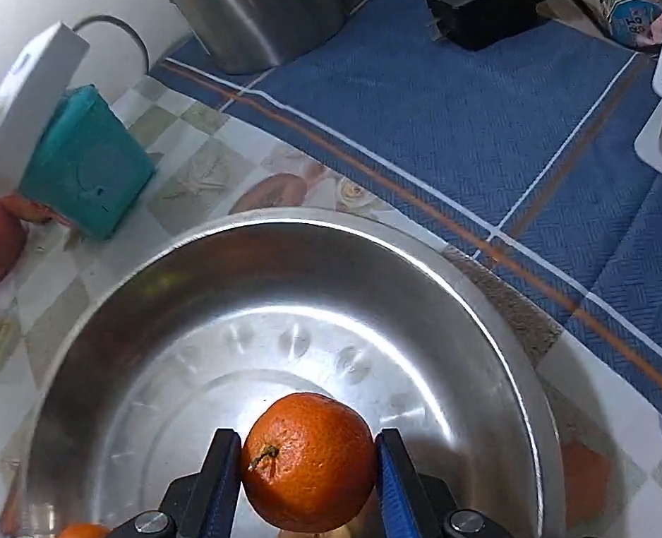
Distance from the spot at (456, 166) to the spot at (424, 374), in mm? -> Approximately 104mm.
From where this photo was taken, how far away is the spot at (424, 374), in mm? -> Looks like 151mm.
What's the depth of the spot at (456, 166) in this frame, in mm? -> I'd say 199mm.
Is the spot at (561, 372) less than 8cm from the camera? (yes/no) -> no
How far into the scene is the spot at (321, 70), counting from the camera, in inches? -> The camera is 11.0in from the spot at (321, 70).
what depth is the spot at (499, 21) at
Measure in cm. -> I'd estimate 23.1cm.
